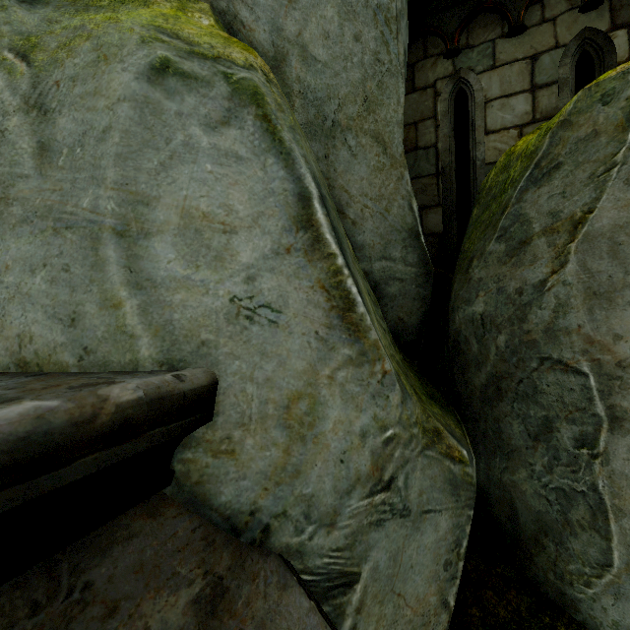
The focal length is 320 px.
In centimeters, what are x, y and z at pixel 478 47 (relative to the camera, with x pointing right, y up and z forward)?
(157, 256, 302)

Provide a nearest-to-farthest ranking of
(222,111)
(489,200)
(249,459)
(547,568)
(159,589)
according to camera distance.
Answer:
(159,589), (249,459), (222,111), (547,568), (489,200)

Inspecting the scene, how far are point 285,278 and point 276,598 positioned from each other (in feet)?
3.26

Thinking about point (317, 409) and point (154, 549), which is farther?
point (317, 409)

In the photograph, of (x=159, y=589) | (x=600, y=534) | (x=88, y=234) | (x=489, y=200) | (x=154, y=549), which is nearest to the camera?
(x=159, y=589)

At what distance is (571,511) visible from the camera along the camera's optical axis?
1426mm

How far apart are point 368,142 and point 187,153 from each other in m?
1.36

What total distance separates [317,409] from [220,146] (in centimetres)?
104

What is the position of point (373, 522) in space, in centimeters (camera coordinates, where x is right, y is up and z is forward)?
(22, -78, 119)

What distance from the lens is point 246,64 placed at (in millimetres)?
1284

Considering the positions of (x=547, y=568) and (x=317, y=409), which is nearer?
(x=317, y=409)

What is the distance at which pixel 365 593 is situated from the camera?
114cm

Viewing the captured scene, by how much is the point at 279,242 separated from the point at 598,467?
1.62m

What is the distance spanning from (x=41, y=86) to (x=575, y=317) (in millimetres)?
2368

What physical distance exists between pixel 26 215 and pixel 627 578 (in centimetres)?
269

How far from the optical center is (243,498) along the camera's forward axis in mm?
1000

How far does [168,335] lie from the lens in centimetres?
105

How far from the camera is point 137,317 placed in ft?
3.43

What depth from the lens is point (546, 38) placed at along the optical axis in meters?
2.79

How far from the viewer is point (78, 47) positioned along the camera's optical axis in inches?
48.1

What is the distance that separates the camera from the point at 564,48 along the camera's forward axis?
2.74 m

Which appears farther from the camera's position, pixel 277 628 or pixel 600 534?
pixel 600 534

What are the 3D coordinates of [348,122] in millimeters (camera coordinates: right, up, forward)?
(217, 1229, 2012)
